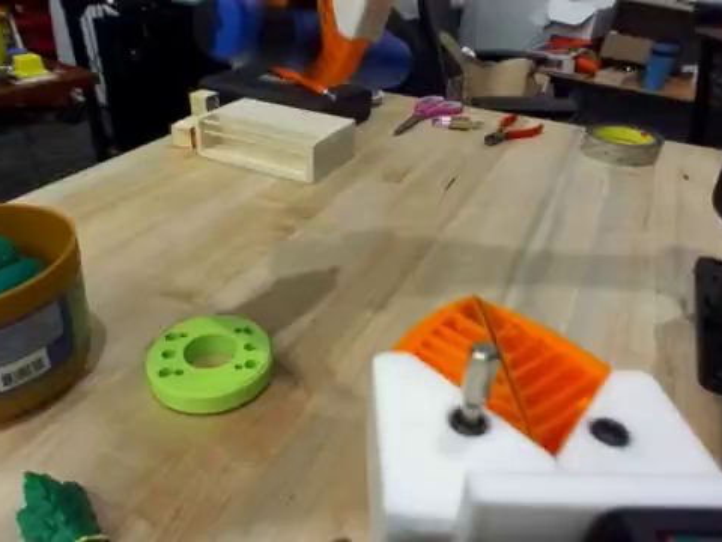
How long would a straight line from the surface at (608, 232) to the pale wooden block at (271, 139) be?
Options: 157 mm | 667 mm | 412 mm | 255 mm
412 mm
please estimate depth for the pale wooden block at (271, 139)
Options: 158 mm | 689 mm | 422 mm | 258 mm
689 mm
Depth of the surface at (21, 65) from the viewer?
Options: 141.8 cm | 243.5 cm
141.8 cm
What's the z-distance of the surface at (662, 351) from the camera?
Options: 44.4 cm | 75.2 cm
44.4 cm
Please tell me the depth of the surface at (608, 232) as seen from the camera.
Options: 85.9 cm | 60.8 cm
60.8 cm
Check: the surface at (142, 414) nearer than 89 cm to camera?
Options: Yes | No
Yes
